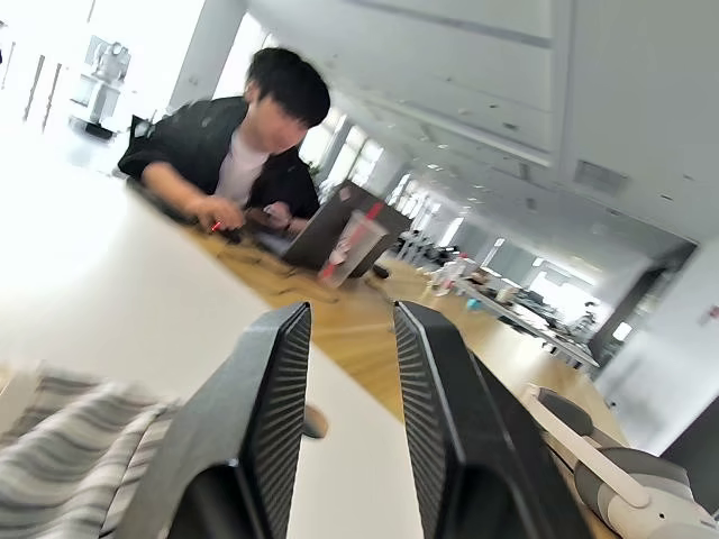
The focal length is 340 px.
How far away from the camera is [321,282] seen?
0.721 metres

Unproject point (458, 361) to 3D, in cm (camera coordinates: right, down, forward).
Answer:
(2.0, 1.4, 6.7)

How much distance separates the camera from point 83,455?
0.187 m

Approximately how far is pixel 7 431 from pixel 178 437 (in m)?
0.198

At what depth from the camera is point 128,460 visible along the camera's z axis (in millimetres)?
197

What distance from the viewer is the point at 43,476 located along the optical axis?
16.6 cm

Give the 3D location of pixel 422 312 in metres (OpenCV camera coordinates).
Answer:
(0.016, 0.006, 0.084)

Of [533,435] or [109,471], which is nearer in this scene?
[533,435]

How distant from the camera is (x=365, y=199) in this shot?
2.423 feet

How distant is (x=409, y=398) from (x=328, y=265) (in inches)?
28.36

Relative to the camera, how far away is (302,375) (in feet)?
0.275

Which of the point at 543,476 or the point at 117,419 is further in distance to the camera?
the point at 117,419

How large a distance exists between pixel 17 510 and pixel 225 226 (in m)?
0.574

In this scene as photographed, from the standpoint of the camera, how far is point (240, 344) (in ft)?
0.237

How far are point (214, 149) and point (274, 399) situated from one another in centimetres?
91.7

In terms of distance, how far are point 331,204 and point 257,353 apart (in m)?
0.700

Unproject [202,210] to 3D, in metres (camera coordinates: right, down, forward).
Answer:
(-0.292, -0.150, 0.648)

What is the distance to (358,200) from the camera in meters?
0.739

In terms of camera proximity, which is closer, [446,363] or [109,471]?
[446,363]

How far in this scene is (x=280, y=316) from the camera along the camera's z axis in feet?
0.273
